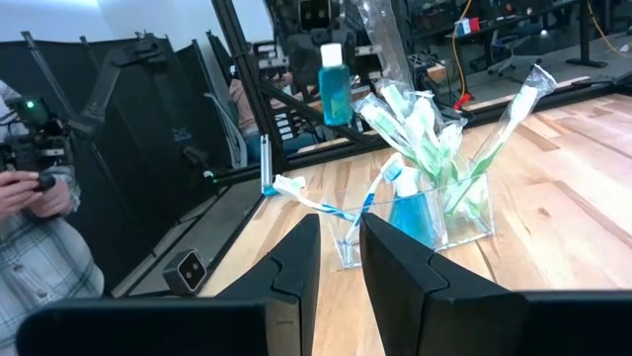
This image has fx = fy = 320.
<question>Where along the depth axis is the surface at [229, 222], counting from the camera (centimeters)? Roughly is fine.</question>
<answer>about 284 centimeters</answer>
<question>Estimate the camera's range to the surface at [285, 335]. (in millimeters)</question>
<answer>about 44 millimeters</answer>
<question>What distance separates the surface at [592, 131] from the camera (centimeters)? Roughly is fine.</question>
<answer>about 52 centimeters</answer>
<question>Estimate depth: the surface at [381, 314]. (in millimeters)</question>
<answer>about 85 millimeters</answer>
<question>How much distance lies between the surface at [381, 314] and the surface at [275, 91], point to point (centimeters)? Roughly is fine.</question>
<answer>about 73 centimeters</answer>
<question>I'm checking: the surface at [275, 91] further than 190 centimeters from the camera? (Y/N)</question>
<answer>N</answer>
